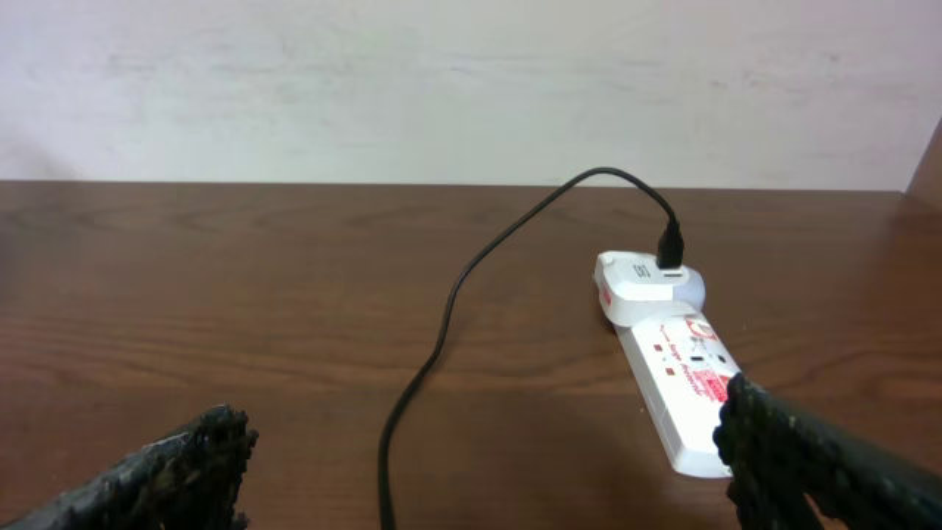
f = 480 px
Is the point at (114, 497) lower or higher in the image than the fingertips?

lower

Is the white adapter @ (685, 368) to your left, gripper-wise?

no

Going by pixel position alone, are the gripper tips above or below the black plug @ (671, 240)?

below

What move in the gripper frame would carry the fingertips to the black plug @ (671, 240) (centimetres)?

14.5 right, then 5.6 down, then 24.5 forward

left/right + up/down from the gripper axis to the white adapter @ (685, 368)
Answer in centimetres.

14.0 right, then 11.9 down

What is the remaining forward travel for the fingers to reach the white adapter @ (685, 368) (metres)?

0.180

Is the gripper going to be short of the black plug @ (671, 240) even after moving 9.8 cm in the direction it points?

yes

